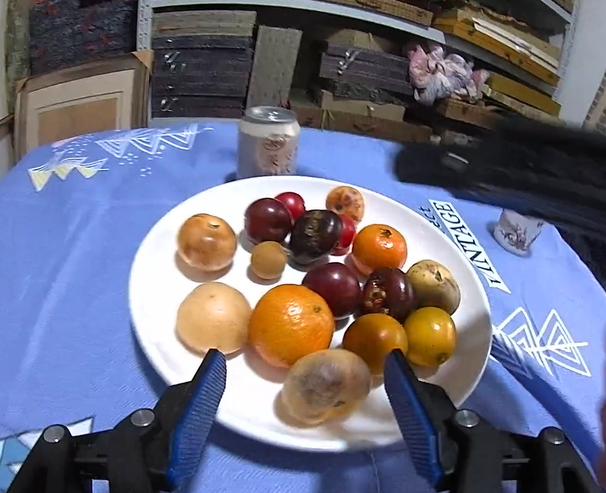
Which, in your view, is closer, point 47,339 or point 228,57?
point 47,339

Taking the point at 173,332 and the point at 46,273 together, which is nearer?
the point at 173,332

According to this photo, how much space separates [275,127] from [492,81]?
1282 millimetres

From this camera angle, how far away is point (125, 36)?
0.92m

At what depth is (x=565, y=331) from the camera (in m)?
0.24

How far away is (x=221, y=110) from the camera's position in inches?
46.42

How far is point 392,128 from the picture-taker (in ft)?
4.11

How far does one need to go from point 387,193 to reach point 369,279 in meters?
0.21

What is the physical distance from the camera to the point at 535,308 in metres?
0.26

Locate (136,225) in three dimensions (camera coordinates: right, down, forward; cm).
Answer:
(-15.7, -2.2, 27.4)

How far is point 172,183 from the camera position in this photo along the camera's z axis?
0.34 meters

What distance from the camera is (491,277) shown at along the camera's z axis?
0.955 ft

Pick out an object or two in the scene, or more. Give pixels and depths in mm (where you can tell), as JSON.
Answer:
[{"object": "pale fruit", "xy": [325, 385], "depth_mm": 133}, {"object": "blue cloth", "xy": [23, 272]}, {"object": "white plate", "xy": [184, 375]}]

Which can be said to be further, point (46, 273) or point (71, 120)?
point (71, 120)

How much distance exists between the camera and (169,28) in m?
0.93

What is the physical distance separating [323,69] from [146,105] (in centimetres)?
68.6

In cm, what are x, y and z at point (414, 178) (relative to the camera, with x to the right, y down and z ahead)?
(4.7, -2.9, 12.7)

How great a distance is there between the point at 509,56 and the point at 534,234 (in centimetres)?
122.1
